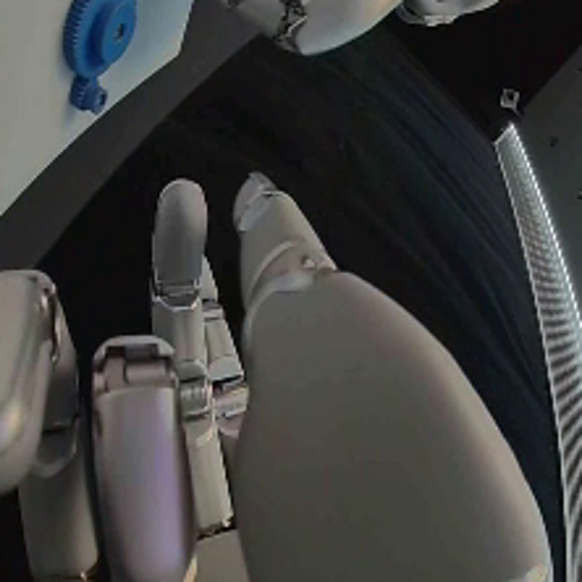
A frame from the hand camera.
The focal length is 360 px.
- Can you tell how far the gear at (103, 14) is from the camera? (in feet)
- around 0.6 feet
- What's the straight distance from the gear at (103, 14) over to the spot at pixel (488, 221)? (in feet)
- around 6.7 feet
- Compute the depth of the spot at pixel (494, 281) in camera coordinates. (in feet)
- around 5.0 feet
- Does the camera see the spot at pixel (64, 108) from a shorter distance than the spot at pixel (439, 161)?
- yes
